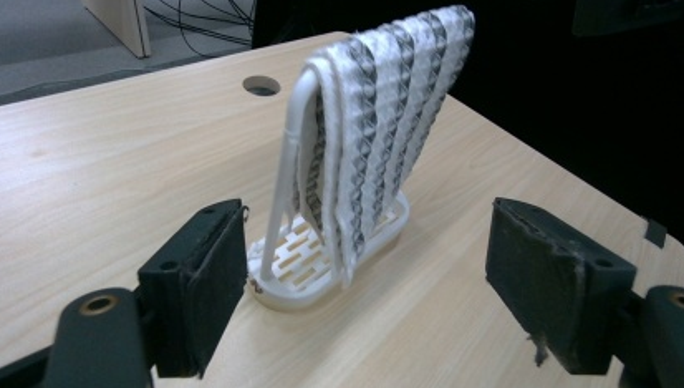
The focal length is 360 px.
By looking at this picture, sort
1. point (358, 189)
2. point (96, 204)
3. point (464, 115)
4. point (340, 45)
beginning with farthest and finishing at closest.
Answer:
point (464, 115)
point (96, 204)
point (358, 189)
point (340, 45)

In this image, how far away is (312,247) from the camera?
303mm

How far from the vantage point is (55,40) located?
4.775 ft

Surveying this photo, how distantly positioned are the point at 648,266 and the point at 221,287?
487 millimetres

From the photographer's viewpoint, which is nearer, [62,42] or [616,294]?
[616,294]

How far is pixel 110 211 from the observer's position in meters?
0.296

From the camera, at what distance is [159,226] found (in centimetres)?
29.7

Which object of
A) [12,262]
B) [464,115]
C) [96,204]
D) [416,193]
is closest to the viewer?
[12,262]

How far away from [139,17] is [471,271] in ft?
5.250

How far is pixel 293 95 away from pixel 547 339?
4.70 inches

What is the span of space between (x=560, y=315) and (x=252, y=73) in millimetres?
484

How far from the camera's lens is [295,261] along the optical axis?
29.1 cm

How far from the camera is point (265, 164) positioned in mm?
374

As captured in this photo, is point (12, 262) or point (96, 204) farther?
point (96, 204)

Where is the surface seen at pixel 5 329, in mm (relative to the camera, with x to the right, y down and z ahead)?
(-211, 85, 223)

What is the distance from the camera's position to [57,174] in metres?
0.308

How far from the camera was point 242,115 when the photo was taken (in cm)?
42.0

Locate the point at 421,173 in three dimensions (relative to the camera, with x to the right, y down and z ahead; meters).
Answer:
(0.092, -0.024, 0.420)

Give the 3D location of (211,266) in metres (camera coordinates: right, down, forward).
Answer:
(-0.026, 0.015, 0.072)

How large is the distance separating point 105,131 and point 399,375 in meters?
0.352

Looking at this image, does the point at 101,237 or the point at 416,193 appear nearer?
the point at 101,237

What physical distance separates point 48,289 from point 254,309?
0.459 ft

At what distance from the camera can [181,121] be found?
38.9 centimetres
